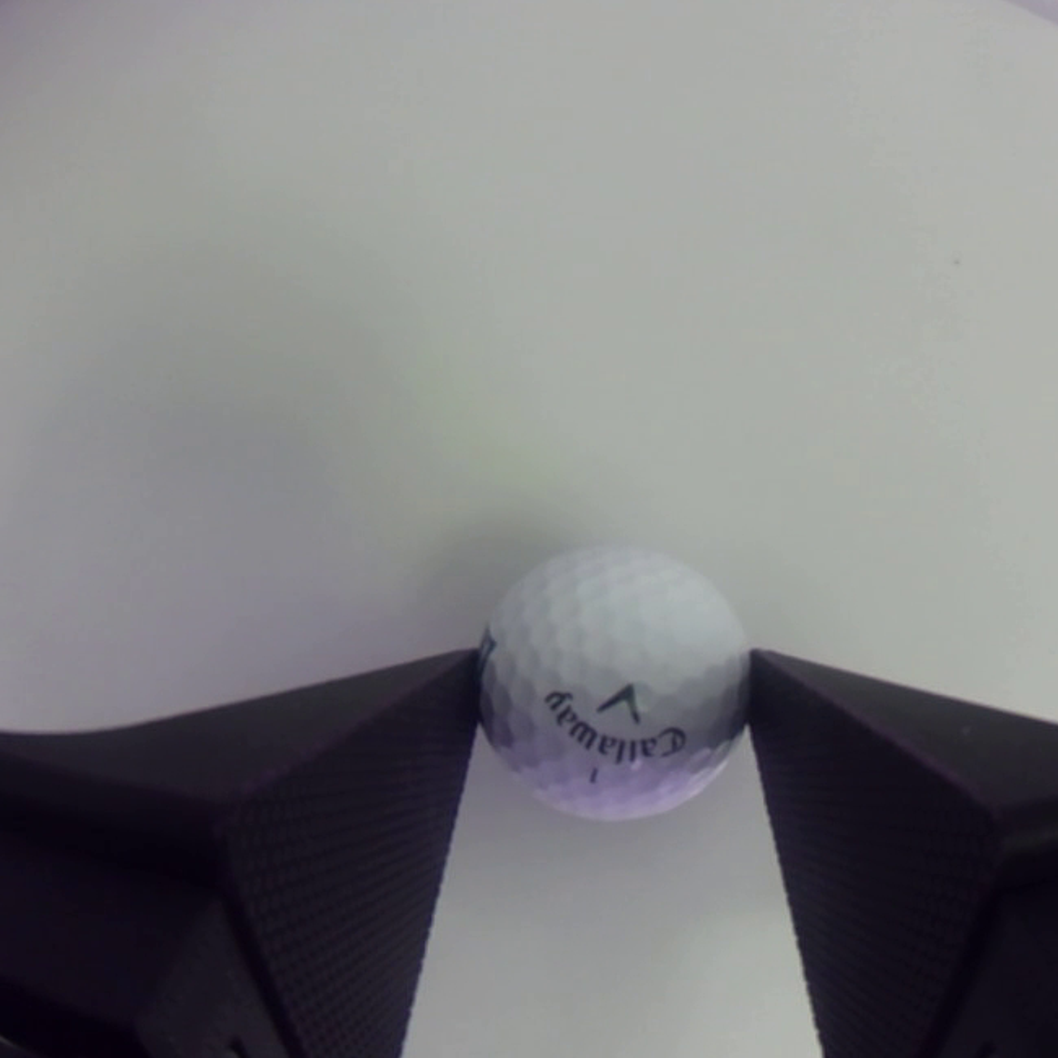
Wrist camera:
the golf ball width (centimeters): 4.8
